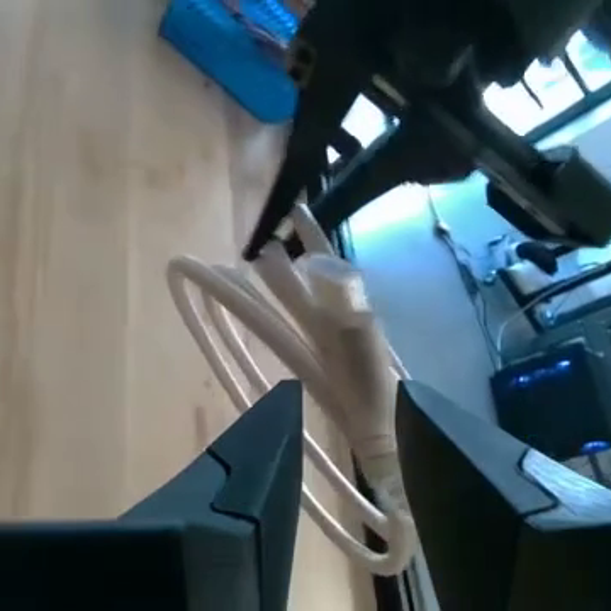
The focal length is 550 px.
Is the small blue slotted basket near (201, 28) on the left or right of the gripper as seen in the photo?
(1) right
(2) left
2
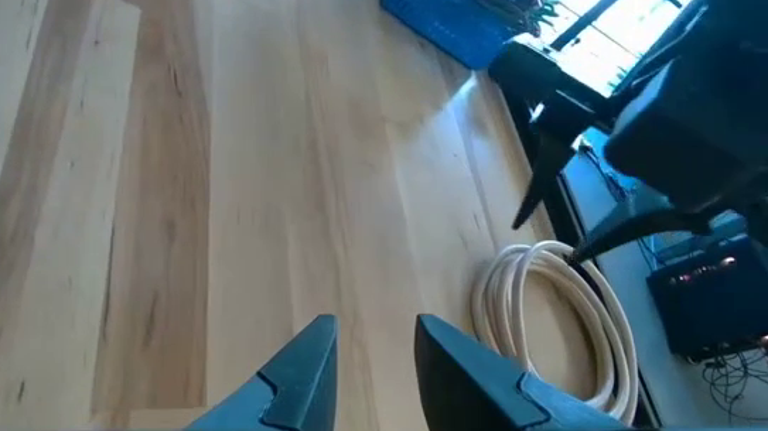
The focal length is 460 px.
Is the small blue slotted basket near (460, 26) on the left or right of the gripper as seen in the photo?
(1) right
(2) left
1
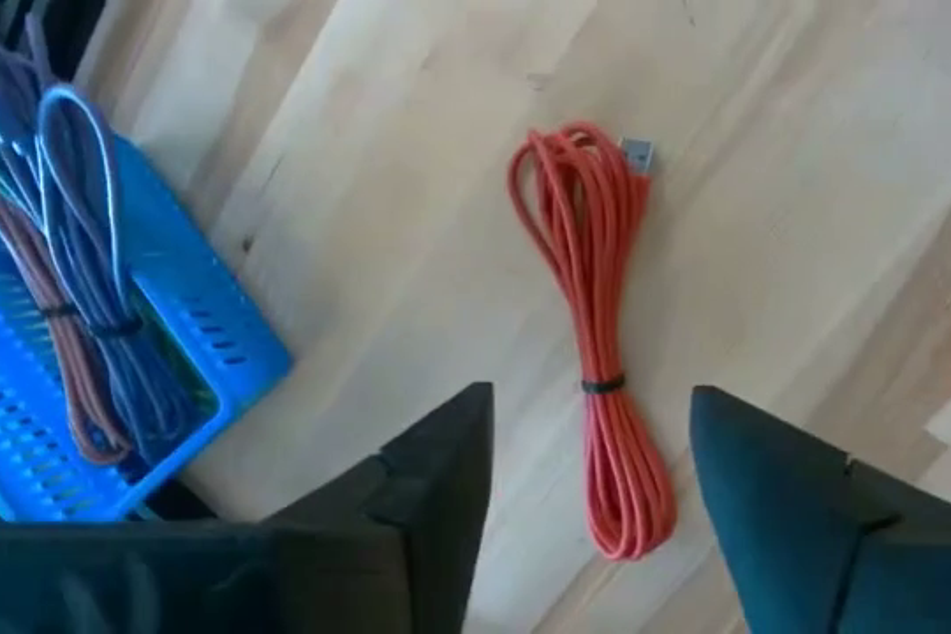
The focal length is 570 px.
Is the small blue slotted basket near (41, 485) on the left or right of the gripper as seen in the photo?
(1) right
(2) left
2
